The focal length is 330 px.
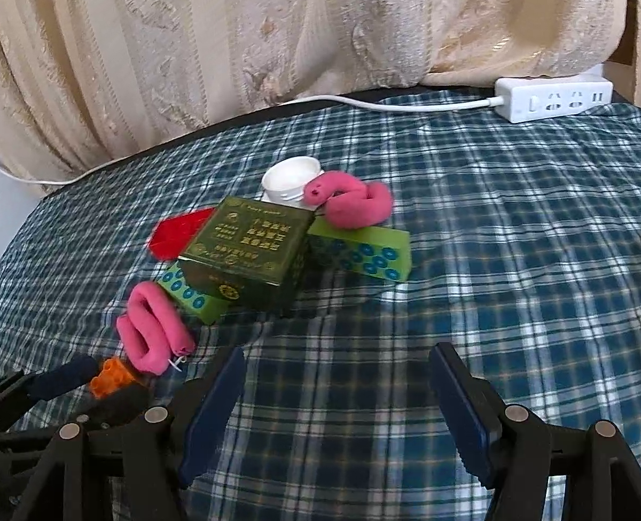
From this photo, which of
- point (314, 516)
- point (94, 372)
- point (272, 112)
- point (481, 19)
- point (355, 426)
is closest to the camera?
point (314, 516)

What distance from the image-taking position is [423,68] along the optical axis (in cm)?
32.8

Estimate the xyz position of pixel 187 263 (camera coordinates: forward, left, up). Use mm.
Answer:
(181, 77, -2)

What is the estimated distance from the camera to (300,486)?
12.7 centimetres

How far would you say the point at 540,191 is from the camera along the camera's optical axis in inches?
8.34

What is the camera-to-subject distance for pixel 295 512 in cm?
11.8

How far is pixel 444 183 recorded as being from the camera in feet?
0.799

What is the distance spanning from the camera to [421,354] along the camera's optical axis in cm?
15.8

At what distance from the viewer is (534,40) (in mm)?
239

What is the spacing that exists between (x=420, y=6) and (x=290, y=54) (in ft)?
0.589

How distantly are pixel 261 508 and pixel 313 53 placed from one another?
44.0 centimetres

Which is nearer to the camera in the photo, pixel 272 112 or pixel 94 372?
pixel 94 372

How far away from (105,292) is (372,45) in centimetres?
38.4

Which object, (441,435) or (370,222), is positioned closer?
(441,435)

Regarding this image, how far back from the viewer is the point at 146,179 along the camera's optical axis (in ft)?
1.347

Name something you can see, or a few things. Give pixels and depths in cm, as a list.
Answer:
- white power strip (553, 99): 26.6 cm

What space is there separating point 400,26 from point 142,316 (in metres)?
0.360

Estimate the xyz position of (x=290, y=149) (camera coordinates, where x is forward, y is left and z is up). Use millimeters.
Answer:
(339, 33, 119)
